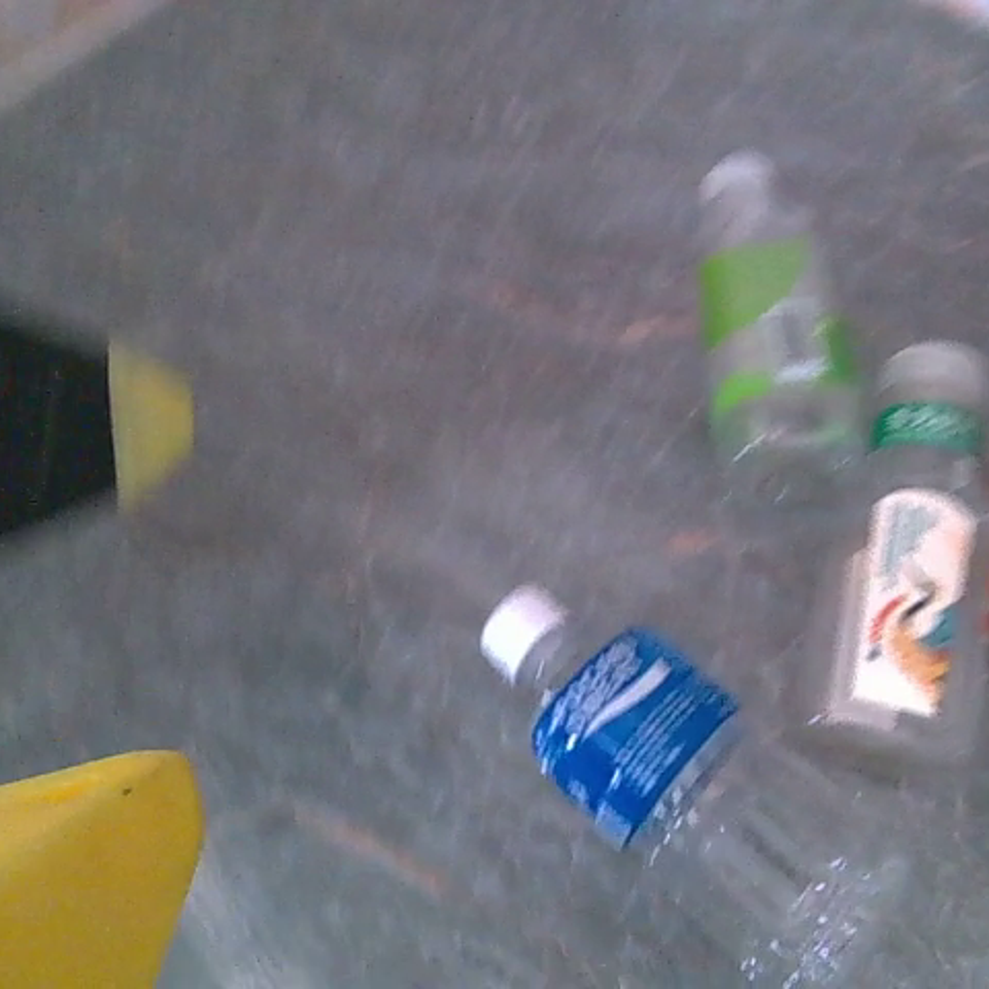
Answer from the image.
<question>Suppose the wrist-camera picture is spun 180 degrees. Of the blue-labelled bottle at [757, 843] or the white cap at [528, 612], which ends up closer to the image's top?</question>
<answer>the blue-labelled bottle</answer>
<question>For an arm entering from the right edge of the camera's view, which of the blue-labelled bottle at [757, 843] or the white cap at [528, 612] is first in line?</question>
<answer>the blue-labelled bottle</answer>
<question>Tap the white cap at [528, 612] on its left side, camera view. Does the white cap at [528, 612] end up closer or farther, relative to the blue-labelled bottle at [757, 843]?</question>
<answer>closer</answer>
